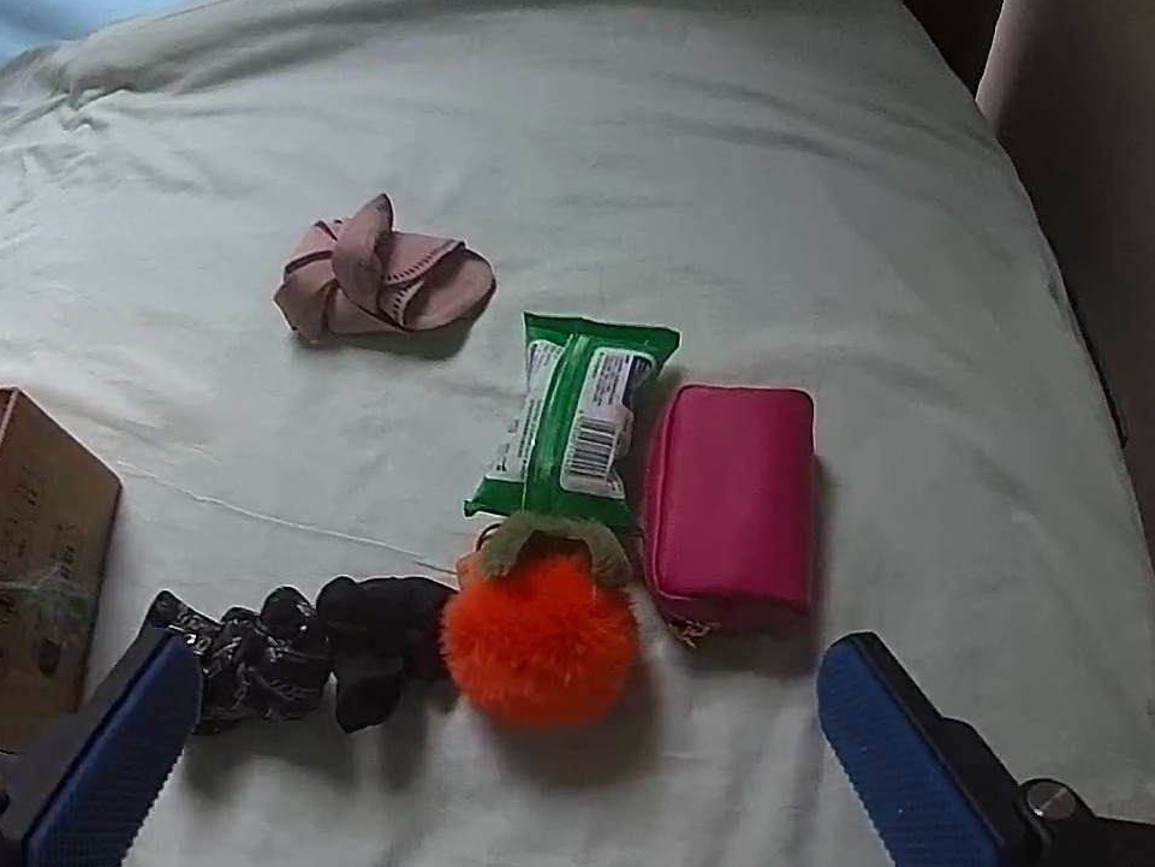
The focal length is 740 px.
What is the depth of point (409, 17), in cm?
53.3
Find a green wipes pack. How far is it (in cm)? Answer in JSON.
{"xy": [571, 431], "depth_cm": 30.8}
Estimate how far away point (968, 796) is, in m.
0.067
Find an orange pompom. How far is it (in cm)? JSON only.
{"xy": [537, 642], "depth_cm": 25.0}
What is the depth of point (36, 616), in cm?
29.5
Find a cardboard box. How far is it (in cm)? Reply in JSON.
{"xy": [4, 485], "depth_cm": 28.2}
